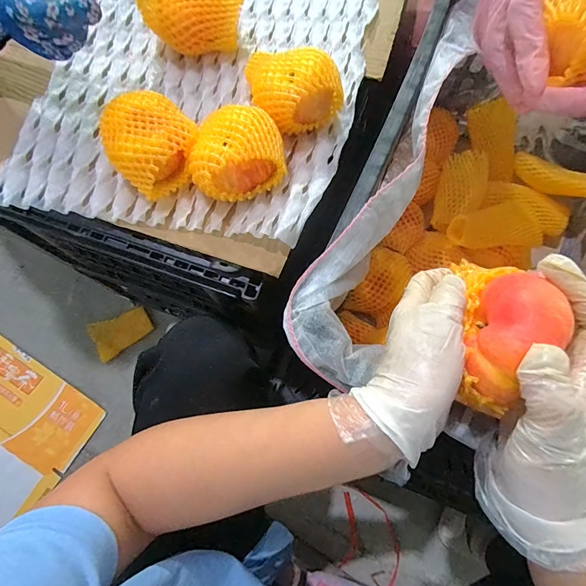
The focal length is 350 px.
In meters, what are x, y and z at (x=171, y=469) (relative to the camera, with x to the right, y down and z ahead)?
(-0.085, 0.123, 0.246)

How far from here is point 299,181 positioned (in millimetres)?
347

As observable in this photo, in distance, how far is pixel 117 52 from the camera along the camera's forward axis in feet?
1.458

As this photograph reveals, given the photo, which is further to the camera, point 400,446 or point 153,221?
point 153,221

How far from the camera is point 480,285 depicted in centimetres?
23.6

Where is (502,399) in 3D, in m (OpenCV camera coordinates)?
(0.122, 0.062, 0.204)

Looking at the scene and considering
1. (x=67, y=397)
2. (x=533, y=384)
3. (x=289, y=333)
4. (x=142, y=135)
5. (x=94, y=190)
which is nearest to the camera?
(x=533, y=384)

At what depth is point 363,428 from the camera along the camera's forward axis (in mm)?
203

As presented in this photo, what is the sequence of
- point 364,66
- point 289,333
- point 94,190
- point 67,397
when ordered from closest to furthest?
point 289,333 → point 94,190 → point 364,66 → point 67,397

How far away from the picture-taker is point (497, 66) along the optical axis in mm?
278

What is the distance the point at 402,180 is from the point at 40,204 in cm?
35.9

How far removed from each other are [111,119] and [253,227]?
0.173 m

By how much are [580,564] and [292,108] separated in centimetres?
38.1

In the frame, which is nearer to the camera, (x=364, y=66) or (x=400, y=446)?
(x=400, y=446)

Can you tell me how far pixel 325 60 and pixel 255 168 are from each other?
5.08 inches

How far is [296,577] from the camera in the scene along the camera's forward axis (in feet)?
1.589

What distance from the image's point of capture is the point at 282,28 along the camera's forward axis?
441 millimetres

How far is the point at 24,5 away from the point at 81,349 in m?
0.665

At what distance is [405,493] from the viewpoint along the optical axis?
695 mm

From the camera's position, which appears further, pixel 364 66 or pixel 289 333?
pixel 364 66

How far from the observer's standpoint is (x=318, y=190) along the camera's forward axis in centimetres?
33.8

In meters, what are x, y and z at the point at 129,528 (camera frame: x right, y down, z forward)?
(-0.116, 0.167, 0.249)

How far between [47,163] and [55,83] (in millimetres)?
120
